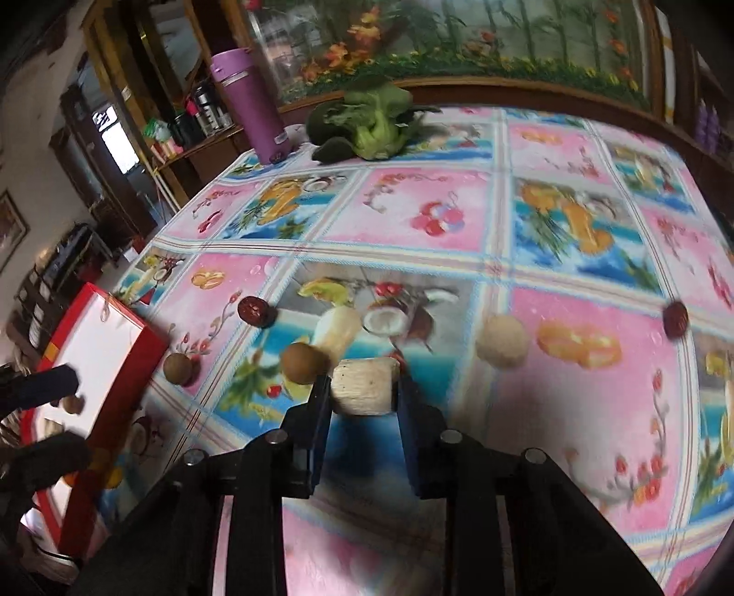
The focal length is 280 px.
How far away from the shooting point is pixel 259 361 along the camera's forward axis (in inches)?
6.35

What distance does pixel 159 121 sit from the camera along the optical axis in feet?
3.844

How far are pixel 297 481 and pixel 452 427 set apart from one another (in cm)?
7.4

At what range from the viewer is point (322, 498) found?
105mm

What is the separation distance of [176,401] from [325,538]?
5.31 inches

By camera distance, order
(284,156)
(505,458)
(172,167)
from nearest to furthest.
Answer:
(505,458), (284,156), (172,167)

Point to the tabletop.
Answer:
[592, 451]

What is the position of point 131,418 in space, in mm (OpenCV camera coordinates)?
(-184, 86, 155)

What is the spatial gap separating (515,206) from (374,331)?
0.154 metres

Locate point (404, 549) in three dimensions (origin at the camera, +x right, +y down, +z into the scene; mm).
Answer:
(17, 98, 84)

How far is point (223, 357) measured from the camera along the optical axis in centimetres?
17.1

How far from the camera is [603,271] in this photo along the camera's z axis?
0.135 m

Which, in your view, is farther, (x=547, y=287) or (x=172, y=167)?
(x=172, y=167)

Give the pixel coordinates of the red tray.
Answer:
(115,362)

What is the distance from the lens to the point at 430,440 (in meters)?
0.078

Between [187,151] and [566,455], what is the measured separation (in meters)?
1.872

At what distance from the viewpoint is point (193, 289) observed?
23.1 cm

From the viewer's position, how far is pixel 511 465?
0.217ft

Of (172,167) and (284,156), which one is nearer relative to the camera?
(284,156)

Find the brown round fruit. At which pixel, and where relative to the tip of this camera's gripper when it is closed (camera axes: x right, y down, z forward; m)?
[303,362], offset (-0.032, -0.009, 0.014)
